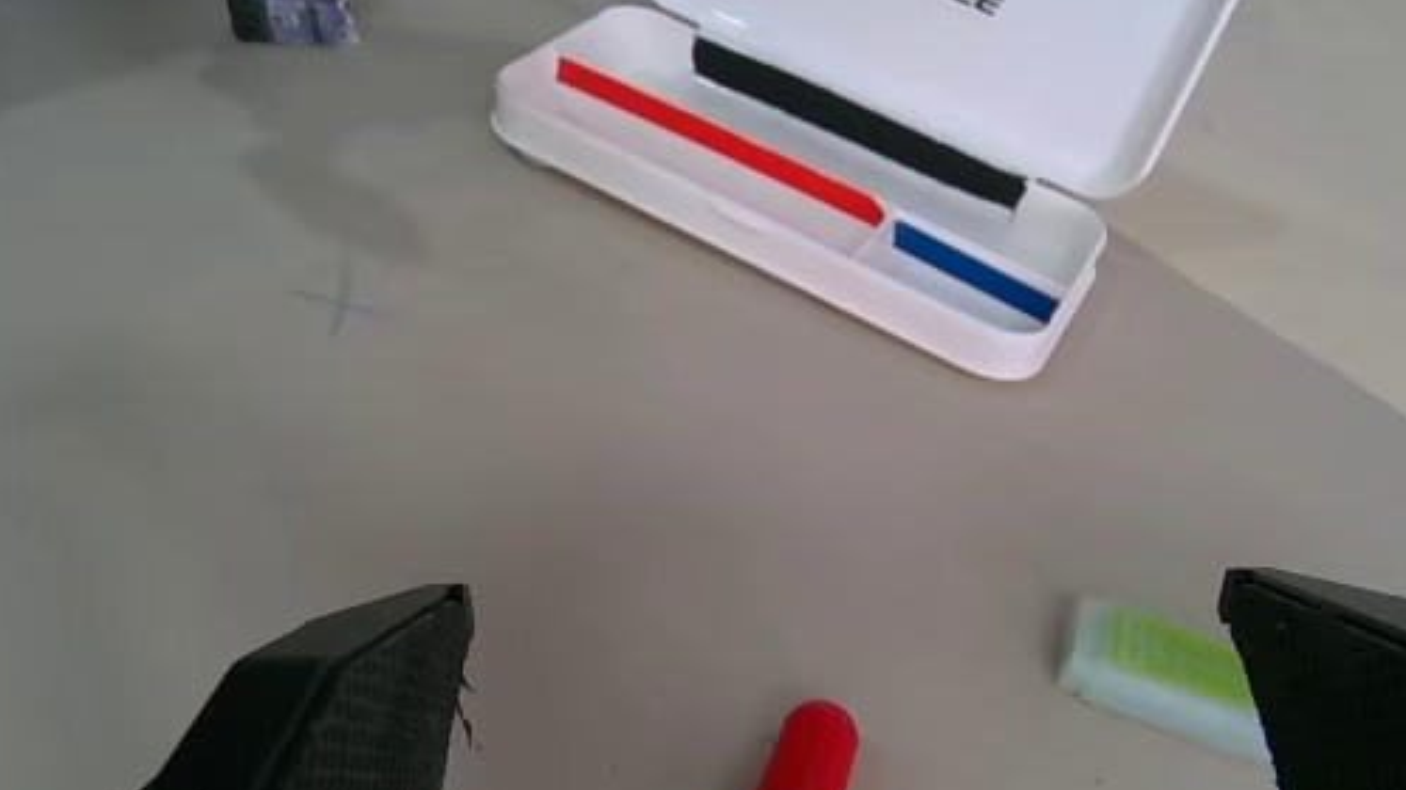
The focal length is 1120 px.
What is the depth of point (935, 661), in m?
0.271
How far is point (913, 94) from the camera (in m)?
0.385
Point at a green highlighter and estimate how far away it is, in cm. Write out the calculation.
Location: (1139, 664)
Opposite edges: (1158, 726), (1192, 630)
Size in pixels = √((1192 − 1158)² + (726 − 630)²) = 102 px
Real size ≈ 2.6 cm
Distance = focal length × real size ÷ size in pixels = 1120 × 2.6 ÷ 102 = 28.5 cm
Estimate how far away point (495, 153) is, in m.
0.370
